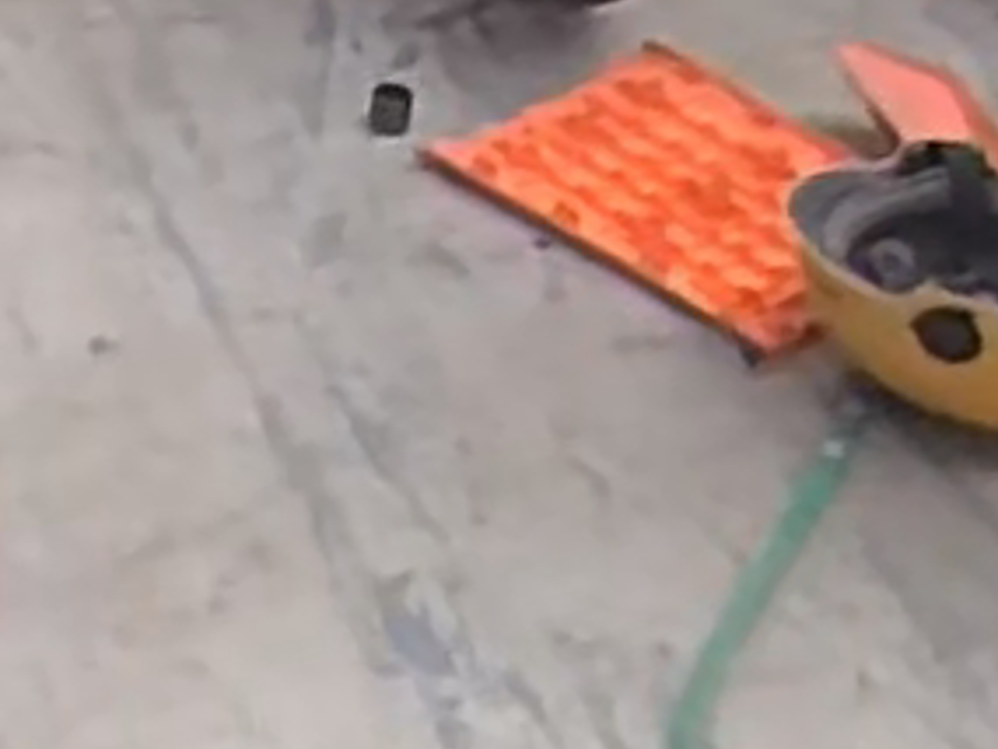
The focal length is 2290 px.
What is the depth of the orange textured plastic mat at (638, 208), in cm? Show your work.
Opposite edges: (436, 141), (791, 346)
True size ≈ 30.7 cm
Apparent size = sqrt((791 - 436)^2 + (346 - 141)^2) = 410 px
Depth = focal length * true size / apparent size = 2290 * 30.7 / 410 = 171.5 cm
